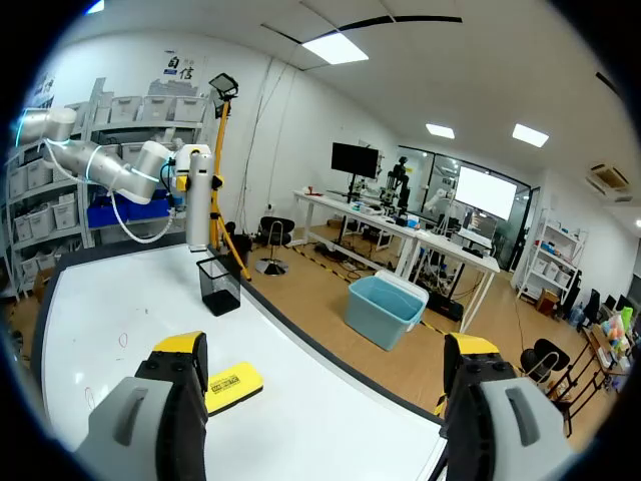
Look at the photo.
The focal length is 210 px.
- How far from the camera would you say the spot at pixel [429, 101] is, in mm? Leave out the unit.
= 2561
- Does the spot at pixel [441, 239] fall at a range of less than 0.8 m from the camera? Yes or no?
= No
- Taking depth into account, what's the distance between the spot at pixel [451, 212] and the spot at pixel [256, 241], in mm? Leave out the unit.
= 2643
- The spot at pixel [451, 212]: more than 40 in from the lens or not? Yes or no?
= Yes
